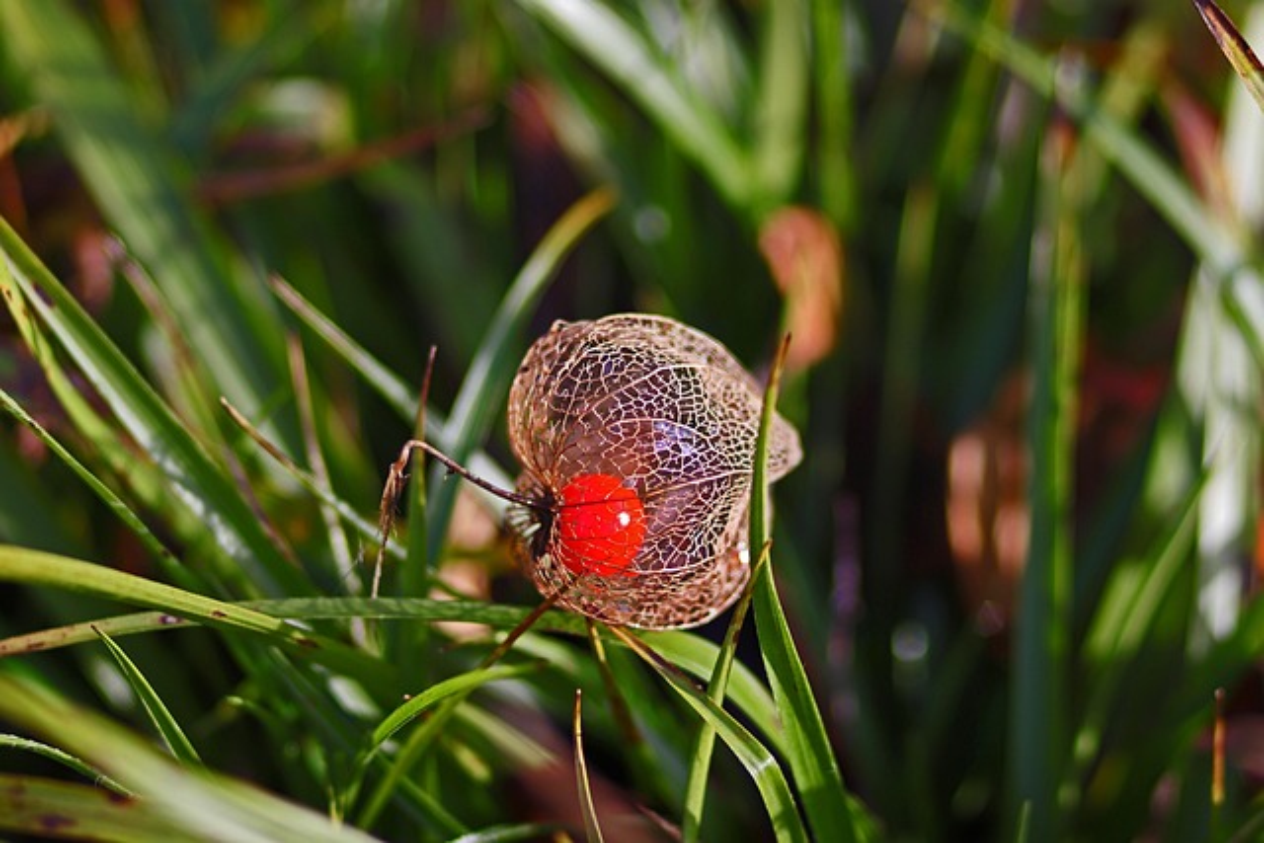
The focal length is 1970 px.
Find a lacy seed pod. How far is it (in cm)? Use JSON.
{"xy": [638, 468], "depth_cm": 24.1}
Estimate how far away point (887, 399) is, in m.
0.346
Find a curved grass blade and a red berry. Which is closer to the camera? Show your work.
Curved grass blade: at (500, 352), depth: about 29.3 cm
Red berry: at (599, 526), depth: about 23.8 cm
Comparison: 23.8 < 29.3
Closer to the camera: red berry
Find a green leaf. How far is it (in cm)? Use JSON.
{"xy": [155, 705], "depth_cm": 24.5}
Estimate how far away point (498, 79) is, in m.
0.391
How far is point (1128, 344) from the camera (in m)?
0.371
